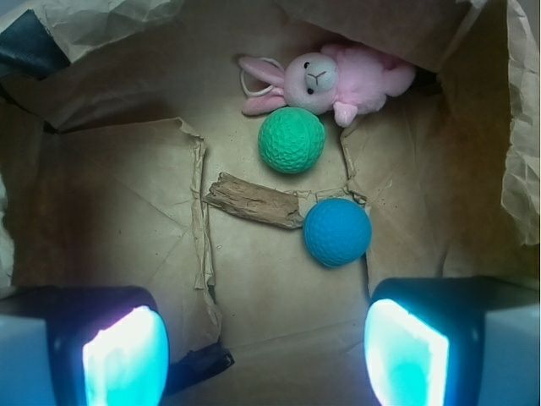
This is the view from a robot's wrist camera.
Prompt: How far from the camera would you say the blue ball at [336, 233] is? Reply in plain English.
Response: Its depth is about 0.156 m.

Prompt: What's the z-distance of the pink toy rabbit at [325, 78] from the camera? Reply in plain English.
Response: Maybe 0.155 m.

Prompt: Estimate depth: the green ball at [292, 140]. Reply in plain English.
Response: The depth is 0.153 m.

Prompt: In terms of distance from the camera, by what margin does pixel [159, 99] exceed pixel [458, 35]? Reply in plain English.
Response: Pixel [159, 99] sits 0.068 m further back.

